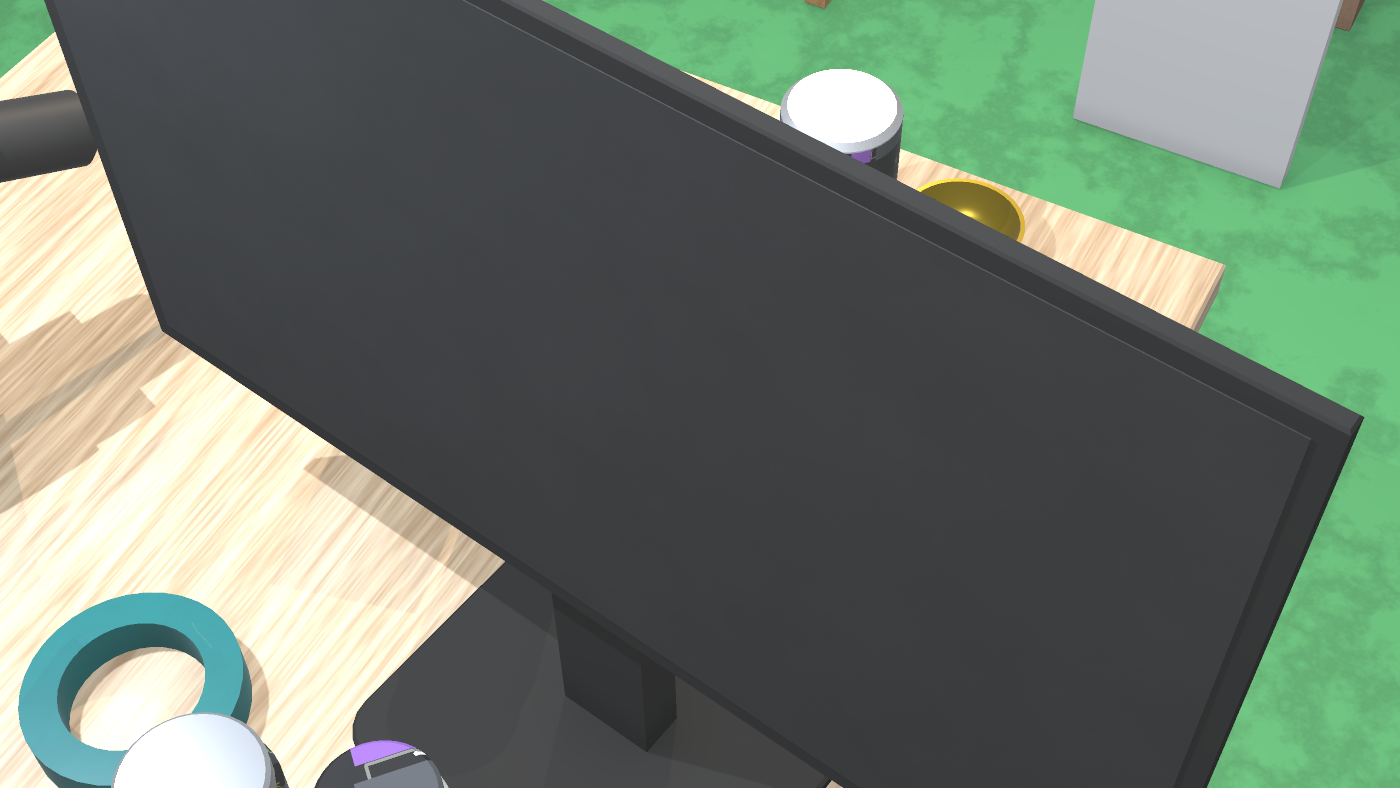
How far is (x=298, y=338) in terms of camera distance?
0.872 metres

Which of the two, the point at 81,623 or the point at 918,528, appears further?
the point at 81,623

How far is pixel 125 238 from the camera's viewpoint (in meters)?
1.206

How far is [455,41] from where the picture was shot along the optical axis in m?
0.626

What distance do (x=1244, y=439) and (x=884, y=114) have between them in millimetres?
633

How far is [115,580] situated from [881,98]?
0.526 metres

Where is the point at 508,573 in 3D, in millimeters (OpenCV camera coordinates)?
(-106, 99, 1025)

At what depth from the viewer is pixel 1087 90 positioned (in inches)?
99.47

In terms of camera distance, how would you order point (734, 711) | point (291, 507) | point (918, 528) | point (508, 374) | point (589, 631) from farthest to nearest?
point (291, 507), point (589, 631), point (734, 711), point (508, 374), point (918, 528)

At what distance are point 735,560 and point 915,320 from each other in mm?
201

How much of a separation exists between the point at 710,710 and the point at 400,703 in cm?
16.3

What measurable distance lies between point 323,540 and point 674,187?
1.705 feet

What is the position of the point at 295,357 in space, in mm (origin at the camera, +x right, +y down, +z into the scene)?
(-193, -17, 888)

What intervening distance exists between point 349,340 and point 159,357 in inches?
13.81

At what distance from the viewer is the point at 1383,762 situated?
6.385 feet

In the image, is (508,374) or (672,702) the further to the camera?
(672,702)

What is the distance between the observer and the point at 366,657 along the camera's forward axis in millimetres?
1004

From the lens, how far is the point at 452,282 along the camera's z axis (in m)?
0.738

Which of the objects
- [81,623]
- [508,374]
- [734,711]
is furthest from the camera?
[81,623]

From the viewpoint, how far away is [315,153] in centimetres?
74.2

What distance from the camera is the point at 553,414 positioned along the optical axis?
755mm

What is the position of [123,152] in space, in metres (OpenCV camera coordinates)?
(-0.268, -0.112, 0.862)

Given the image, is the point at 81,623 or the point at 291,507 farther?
the point at 291,507
